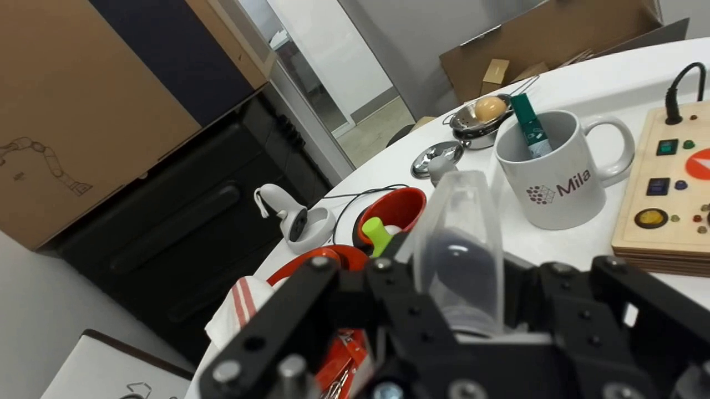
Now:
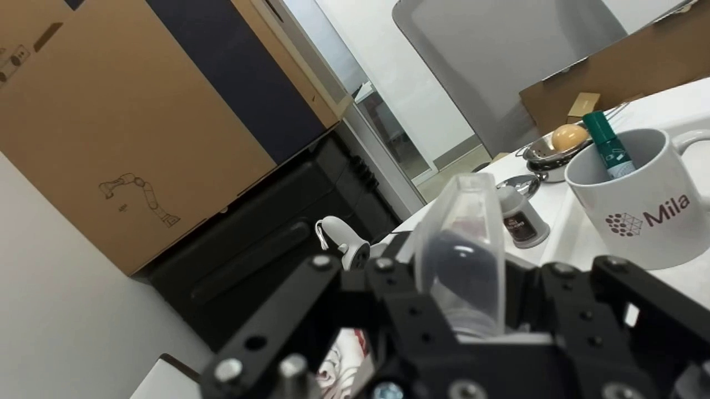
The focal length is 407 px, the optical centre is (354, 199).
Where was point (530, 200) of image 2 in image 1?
[456, 166]
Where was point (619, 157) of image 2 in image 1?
[538, 136]
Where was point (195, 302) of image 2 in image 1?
[116, 273]
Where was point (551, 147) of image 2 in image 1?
[474, 116]
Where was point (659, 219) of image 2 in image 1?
[567, 190]
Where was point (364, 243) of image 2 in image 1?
[302, 208]
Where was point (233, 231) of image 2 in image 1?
[155, 197]
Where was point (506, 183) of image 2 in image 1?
[433, 149]
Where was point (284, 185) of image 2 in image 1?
[210, 149]
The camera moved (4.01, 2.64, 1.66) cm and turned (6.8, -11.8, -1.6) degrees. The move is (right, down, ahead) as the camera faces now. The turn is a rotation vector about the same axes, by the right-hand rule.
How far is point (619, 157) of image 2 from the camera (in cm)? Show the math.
In image 1: (538, 136)
Lens distortion: small
Without the rotation = (538, 136) rotated by (-6.8, 11.8, 1.6) degrees = (649, 187)
Parallax in x = 649 - 619 = 30 px
Pixels from centre = 649 - 354 = 295 px
Depth = (focal length · move right - pixels from centre · move ahead) / parallax = (407 · 4.01 - 295 · 1.66) / 30 = (1632.07 - 489.7) / 30 = 1142.37 / 30 = 38.1 cm
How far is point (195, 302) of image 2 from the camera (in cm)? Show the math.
In image 1: (116, 273)
Lens distortion: small
Without the rotation = (116, 273) rotated by (-6.8, 11.8, 1.6) degrees = (211, 310)
Parallax in x = 211 - 195 = 16 px
Pixels from centre = 211 - 354 = -143 px
Depth = (focal length · move right - pixels from centre · move ahead) / parallax = (407 · 4.01 - (-143) · 1.66) / 16 = (1632.07 - (-237.38)) / 16 = 1869.45 / 16 = 116.8 cm
